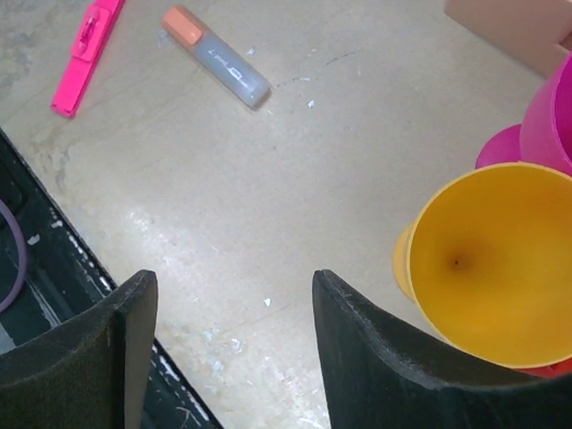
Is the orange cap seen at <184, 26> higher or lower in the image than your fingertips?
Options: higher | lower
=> higher
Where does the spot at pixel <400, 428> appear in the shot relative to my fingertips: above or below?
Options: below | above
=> below
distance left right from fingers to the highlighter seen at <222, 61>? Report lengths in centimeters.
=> Left by 1.3 cm
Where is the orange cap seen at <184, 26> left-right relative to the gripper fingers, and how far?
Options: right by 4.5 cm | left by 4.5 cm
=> left by 4.5 cm
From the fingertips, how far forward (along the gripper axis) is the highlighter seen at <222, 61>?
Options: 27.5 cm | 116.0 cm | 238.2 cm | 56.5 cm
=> 27.5 cm
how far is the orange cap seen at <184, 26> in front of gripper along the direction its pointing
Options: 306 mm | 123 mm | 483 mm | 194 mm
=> 306 mm
